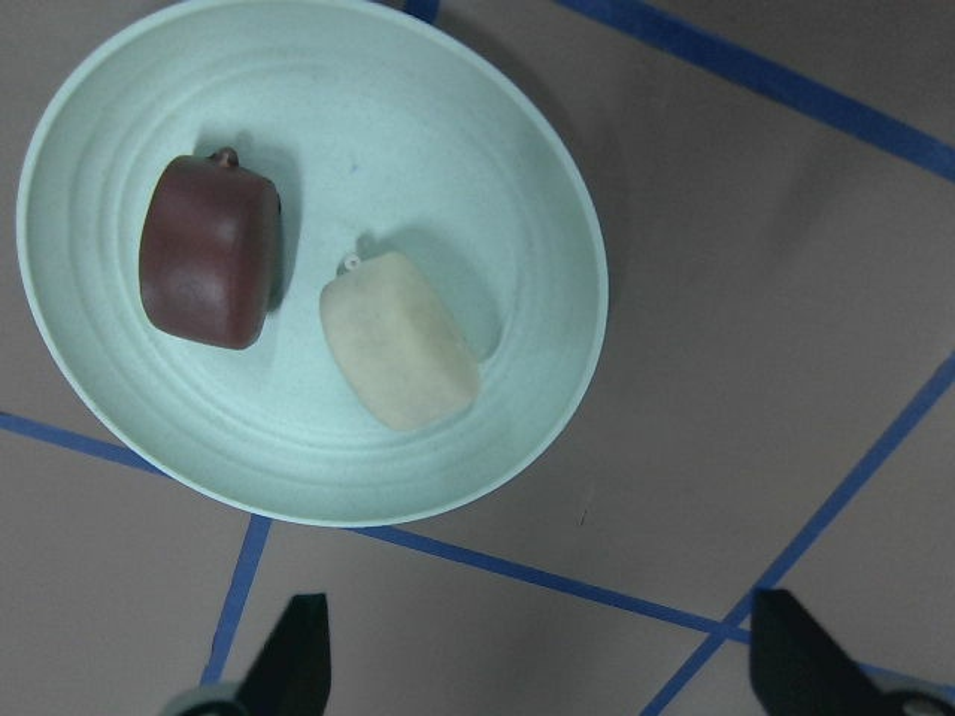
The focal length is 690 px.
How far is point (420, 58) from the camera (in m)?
0.204
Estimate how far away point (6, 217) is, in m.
0.249
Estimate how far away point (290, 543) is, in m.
0.329
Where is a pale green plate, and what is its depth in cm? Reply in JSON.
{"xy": [393, 140], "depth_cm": 23.1}
